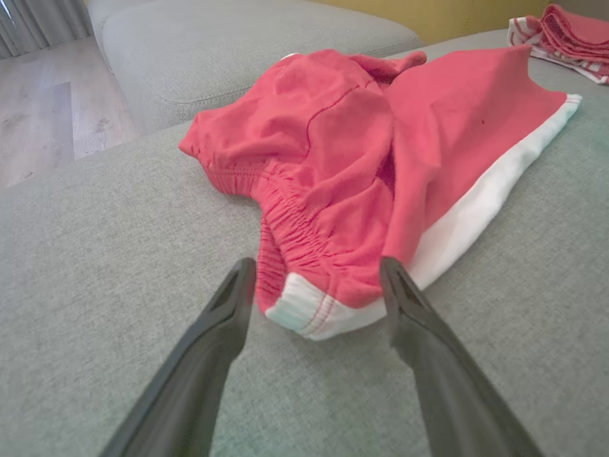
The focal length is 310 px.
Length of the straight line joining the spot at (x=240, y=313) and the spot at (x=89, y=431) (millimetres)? About 90 mm, straight-line.
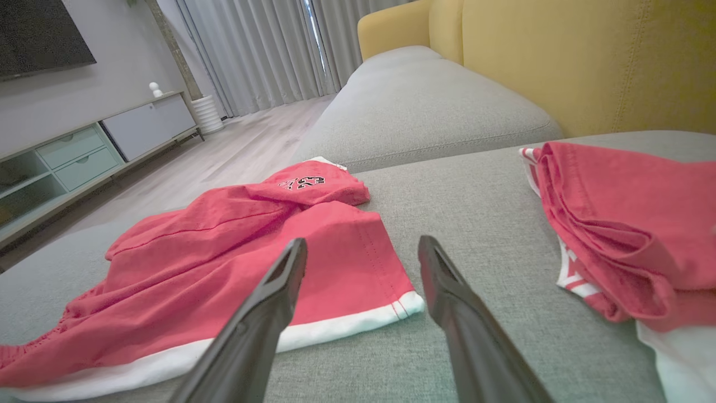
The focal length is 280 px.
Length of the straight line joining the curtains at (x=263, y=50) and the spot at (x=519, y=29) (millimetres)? About 3363 mm, straight-line.
